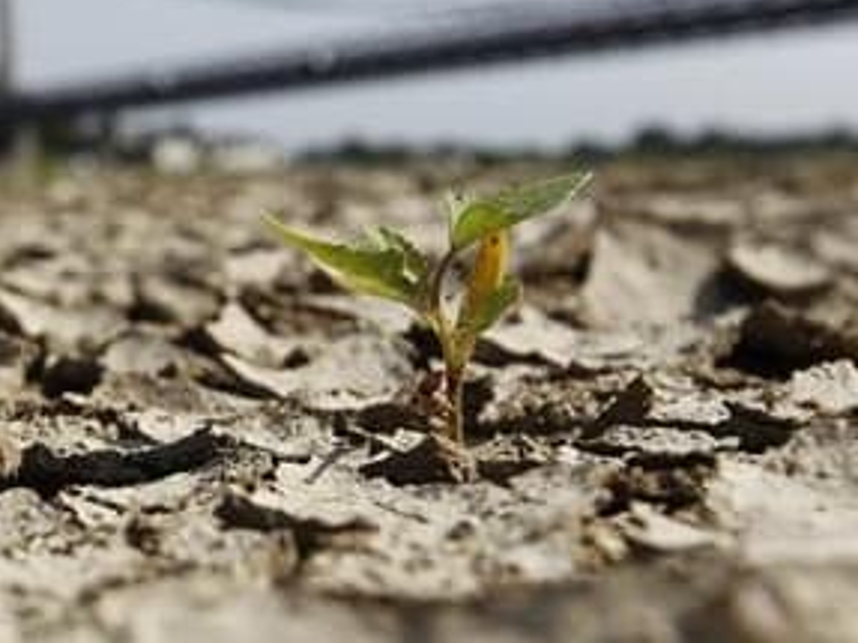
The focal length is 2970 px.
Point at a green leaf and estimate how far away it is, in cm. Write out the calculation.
Pixel: (357, 261)
Edge pixels: (264, 219), (414, 285)
Size in pixels = √((414 - 264)² + (285 - 219)²) = 164 px
True size ≈ 4.0 cm
Depth = focal length × true size / size in pixels = 2970 × 4.0 / 164 = 72.4 cm
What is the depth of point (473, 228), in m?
0.714
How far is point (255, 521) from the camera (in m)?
0.657
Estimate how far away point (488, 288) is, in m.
0.732
